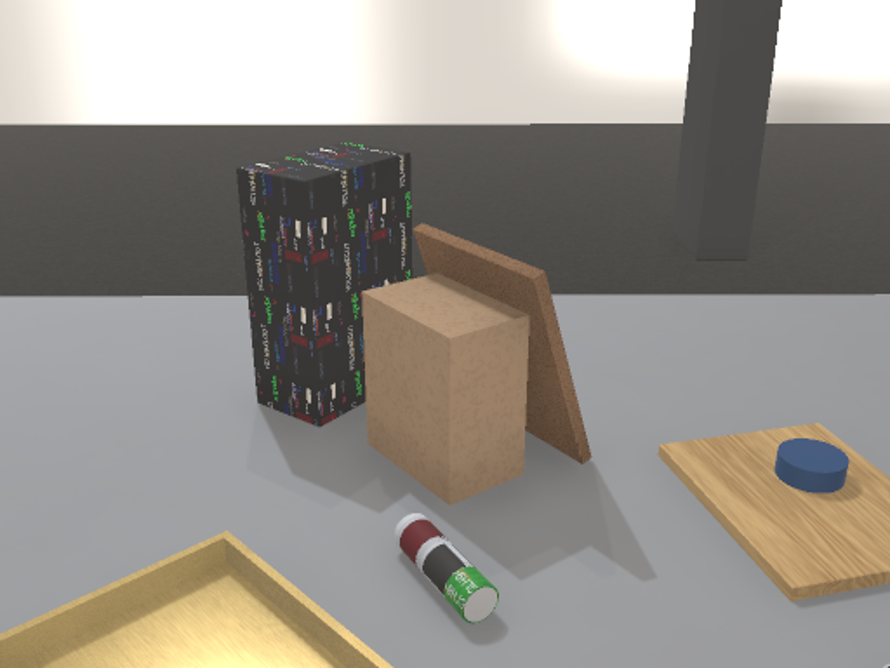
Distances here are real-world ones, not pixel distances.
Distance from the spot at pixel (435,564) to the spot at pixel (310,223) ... 22.6 centimeters
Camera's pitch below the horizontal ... 23°
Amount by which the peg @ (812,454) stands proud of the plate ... 1.4 centimeters
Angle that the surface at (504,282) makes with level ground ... 71°
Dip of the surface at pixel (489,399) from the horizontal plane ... 90°
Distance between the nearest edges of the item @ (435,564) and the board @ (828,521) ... 14.3 centimeters
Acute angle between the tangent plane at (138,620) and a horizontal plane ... 0°
